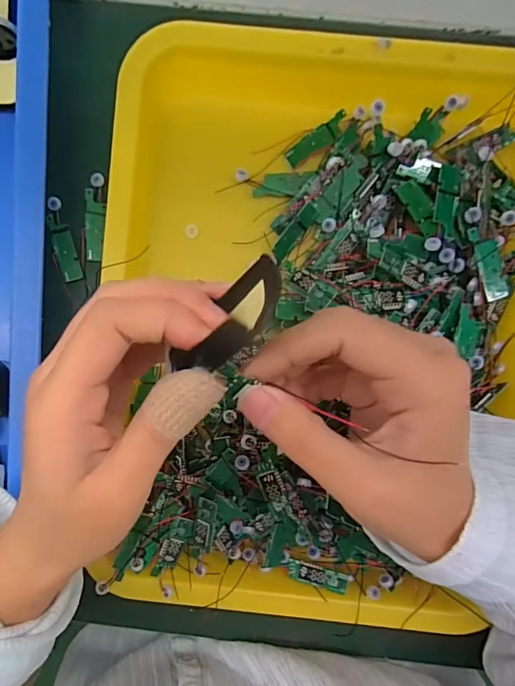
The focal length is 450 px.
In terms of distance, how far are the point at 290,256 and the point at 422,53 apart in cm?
12.5

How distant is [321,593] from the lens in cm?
26.2

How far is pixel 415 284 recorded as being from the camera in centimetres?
28.4

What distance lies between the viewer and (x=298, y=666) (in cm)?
24.5

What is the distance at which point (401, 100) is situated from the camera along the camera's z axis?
306 millimetres

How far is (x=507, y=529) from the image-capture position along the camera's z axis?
186mm

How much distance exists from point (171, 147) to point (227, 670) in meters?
0.327

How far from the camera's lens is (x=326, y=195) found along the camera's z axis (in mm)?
302

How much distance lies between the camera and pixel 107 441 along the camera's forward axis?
0.151 meters

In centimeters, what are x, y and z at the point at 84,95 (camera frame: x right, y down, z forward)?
(-11.3, -15.3, 29.7)

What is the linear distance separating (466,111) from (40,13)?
0.802ft

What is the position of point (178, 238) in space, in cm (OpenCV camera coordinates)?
(-5.3, -6.3, 29.2)

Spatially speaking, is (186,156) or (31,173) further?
(186,156)

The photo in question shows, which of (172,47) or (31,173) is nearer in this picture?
(31,173)

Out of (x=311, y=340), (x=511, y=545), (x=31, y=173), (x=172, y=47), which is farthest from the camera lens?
(x=172, y=47)

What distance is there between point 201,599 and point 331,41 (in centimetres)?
32.5

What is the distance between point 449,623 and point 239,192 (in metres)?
0.289

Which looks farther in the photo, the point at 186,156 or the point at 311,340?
the point at 186,156

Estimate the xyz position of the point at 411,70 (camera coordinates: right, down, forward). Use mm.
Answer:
(81, -149, 298)

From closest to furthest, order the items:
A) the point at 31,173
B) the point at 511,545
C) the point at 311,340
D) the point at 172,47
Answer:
1. the point at 311,340
2. the point at 511,545
3. the point at 31,173
4. the point at 172,47

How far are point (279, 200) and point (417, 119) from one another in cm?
9.2

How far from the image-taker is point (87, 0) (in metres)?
0.299

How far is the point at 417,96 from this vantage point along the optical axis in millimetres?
306
